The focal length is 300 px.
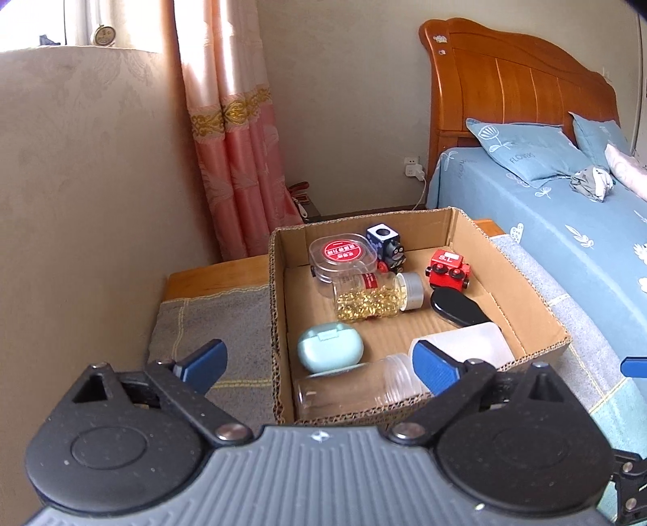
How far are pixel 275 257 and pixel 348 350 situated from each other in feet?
0.411

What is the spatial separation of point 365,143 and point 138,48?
1.119 meters

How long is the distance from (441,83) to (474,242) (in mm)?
1045

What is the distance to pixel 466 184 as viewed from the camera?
1027mm

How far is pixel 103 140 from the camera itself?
0.257m

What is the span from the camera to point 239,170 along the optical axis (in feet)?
2.002

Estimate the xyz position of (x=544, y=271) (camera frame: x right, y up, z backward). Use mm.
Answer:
(340, 1, -365)

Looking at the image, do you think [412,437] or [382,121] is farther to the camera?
[382,121]

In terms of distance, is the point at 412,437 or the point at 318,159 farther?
the point at 318,159

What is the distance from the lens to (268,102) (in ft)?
2.911

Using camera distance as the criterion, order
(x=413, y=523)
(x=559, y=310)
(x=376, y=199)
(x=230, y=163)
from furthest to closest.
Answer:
1. (x=376, y=199)
2. (x=230, y=163)
3. (x=559, y=310)
4. (x=413, y=523)

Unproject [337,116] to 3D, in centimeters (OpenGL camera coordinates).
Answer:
(7.6, 67.9, -119.0)

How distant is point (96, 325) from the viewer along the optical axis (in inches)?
8.81

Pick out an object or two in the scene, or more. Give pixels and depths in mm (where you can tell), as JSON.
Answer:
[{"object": "white box", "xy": [465, 348], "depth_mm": 226}, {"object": "cardboard box", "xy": [526, 308], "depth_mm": 253}, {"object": "clear bottle", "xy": [356, 393]}, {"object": "dark toy train", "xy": [386, 242], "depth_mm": 346}, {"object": "red toy car", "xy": [448, 270], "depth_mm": 324}, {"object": "light teal earbud case", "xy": [330, 351], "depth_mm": 255}]

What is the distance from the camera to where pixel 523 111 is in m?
1.080

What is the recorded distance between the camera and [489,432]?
0.053 m

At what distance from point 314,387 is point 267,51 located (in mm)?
1244

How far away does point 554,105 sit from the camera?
106.8 cm
